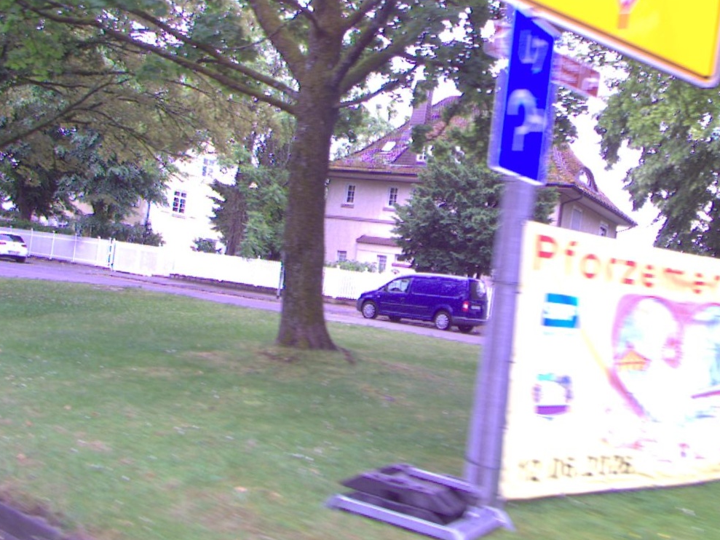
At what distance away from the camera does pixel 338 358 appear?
34.4ft

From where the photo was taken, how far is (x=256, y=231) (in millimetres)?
34193

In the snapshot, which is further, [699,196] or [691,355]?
[699,196]

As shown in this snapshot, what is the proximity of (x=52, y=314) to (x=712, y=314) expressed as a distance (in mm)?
13267

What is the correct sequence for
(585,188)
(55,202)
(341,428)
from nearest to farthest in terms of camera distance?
(341,428) → (585,188) → (55,202)

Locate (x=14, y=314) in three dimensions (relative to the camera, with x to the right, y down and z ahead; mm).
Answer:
(-6416, 865, 14902)

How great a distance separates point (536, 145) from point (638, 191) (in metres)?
23.9

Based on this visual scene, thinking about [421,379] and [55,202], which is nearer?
[421,379]

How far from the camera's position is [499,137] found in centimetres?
406

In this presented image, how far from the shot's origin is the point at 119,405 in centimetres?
730

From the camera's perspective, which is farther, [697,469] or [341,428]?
[341,428]

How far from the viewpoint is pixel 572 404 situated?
15.7 feet

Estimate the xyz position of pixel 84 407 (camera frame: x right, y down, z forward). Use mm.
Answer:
(-2469, 1222, 7016)

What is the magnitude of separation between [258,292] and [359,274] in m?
5.31

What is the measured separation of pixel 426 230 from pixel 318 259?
19072 millimetres

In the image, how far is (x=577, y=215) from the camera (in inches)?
1428

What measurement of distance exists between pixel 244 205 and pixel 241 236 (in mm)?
1536

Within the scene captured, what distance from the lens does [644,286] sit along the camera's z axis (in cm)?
511

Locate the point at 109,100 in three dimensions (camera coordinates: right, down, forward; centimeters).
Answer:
(-630, -415, 2028)

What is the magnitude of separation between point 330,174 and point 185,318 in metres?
6.61

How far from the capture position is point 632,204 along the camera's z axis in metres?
26.2

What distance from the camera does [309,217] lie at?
1086 centimetres

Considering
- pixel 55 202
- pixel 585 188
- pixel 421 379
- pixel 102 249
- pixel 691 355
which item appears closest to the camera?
pixel 691 355
